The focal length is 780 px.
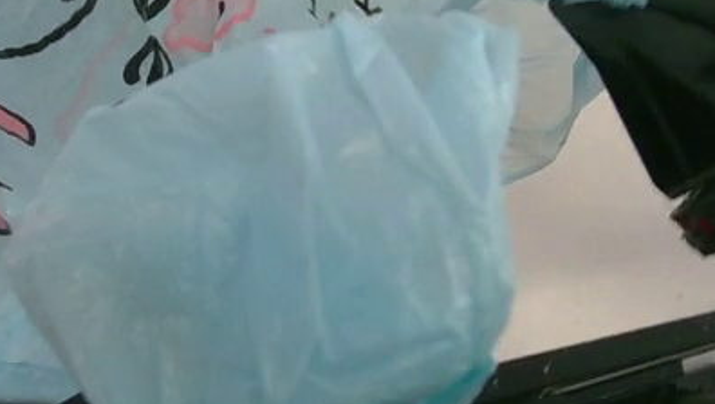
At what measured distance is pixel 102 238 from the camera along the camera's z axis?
3.29 inches

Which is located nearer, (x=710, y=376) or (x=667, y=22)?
(x=667, y=22)

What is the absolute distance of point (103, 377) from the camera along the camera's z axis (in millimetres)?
78

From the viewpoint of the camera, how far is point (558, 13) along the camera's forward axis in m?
0.25

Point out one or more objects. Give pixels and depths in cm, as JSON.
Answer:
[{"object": "plastic bag", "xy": [269, 222], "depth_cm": 8.3}]

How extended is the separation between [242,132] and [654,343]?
0.63 metres

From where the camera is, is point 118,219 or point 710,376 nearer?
point 118,219

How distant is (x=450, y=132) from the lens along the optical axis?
0.288 feet

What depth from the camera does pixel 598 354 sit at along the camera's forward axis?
61.2 centimetres

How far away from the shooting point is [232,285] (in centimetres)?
8.1

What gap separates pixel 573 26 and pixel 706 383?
507mm

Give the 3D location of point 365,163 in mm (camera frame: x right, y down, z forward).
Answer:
(1, -4, 86)

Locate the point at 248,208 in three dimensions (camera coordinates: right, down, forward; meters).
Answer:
(-0.012, 0.001, 0.084)

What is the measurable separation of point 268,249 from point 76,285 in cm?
2.1

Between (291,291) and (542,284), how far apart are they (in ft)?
1.74

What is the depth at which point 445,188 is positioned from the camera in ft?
0.28

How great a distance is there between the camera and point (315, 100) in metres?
0.09

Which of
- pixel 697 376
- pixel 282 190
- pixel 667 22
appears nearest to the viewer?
pixel 282 190
